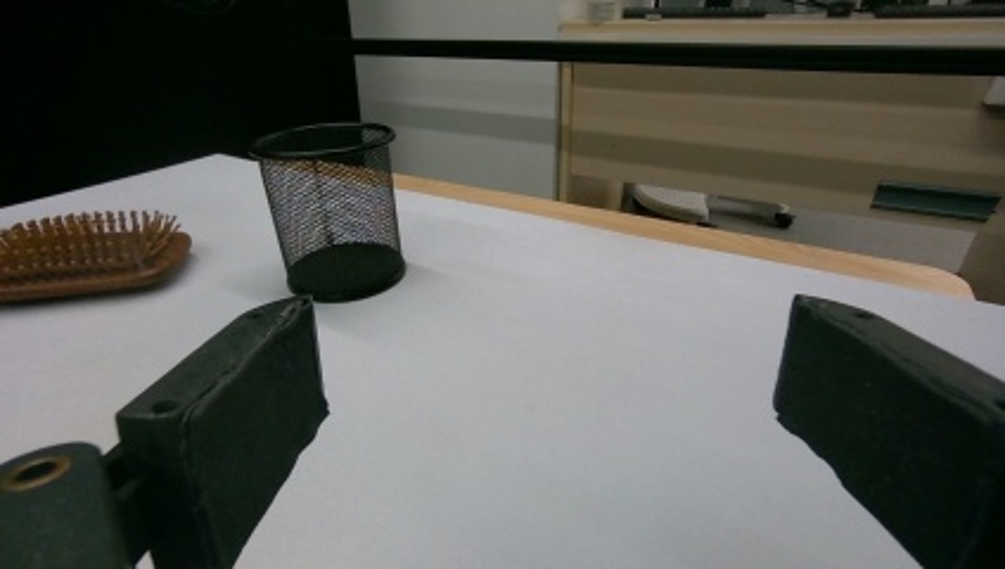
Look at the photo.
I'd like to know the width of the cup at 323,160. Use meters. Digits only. 0.074
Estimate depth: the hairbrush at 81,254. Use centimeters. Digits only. 35.2
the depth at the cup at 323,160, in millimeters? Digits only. 295
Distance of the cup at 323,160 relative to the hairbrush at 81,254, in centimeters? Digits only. 20.2
